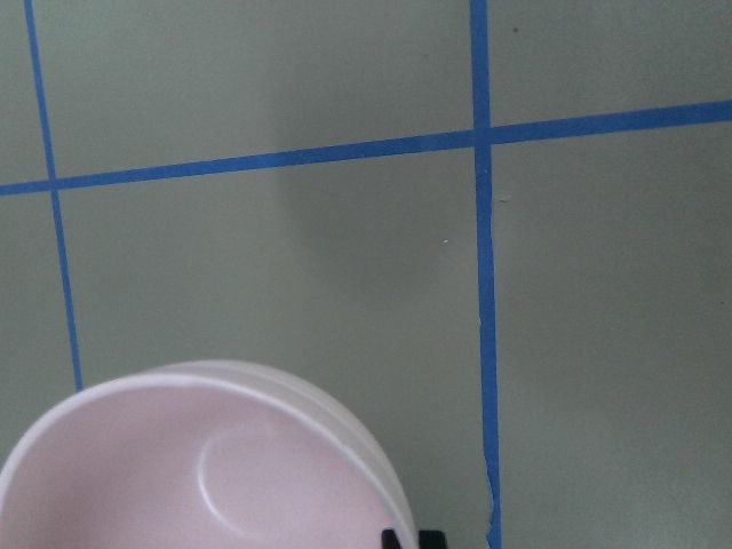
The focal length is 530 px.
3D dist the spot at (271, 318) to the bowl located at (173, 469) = 20.5 centimetres
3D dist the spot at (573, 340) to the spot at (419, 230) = 11.5 centimetres
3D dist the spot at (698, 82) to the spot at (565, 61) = 6.7 centimetres
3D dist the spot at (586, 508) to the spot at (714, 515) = 6.7 centimetres
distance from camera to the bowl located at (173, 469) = 19.9 centimetres
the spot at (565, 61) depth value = 29.3 centimetres
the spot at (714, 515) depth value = 29.4 centimetres
